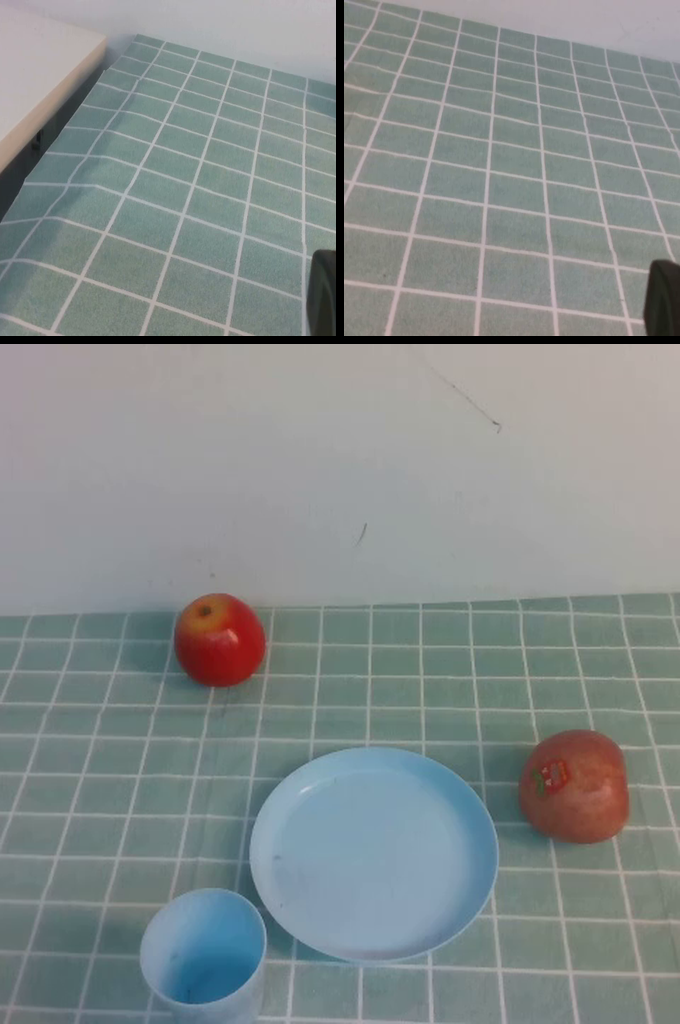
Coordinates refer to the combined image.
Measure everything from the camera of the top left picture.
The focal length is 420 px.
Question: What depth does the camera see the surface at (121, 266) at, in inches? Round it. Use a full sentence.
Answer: From where the picture was taken, the surface at (121, 266) is about 12 inches away.

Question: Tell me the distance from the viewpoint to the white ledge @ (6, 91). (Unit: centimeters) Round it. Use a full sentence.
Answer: The camera is separated from the white ledge @ (6, 91) by 40 centimeters.

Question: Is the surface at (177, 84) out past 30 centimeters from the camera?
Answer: Yes.

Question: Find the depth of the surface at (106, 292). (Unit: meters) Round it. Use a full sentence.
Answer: The camera is separated from the surface at (106, 292) by 0.28 meters.

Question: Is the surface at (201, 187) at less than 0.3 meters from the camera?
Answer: No.

